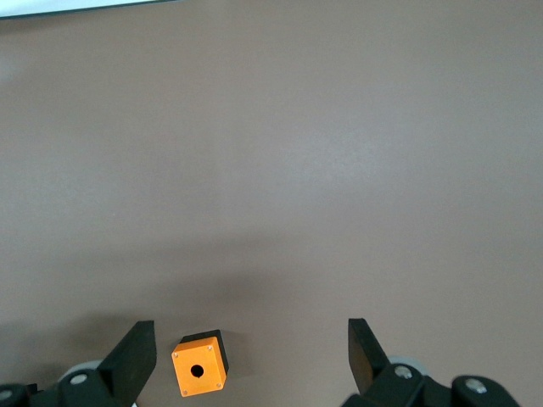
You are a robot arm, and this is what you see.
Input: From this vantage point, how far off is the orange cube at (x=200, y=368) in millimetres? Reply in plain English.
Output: Looking through the camera, the orange cube at (x=200, y=368) is about 548mm away.
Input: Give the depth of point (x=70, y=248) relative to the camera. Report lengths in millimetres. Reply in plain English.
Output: Point (x=70, y=248) lies at roughly 600mm from the camera.
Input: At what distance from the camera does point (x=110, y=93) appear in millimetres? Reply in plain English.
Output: From where the picture was taken, point (x=110, y=93) is about 585mm away.
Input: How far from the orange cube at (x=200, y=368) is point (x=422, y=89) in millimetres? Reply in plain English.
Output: Between point (x=422, y=89) and the orange cube at (x=200, y=368), the distance is 608mm.
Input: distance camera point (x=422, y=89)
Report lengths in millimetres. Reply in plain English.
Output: Seen from the camera, point (x=422, y=89) lies at a depth of 565mm.
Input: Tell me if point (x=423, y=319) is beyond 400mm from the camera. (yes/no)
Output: Yes.
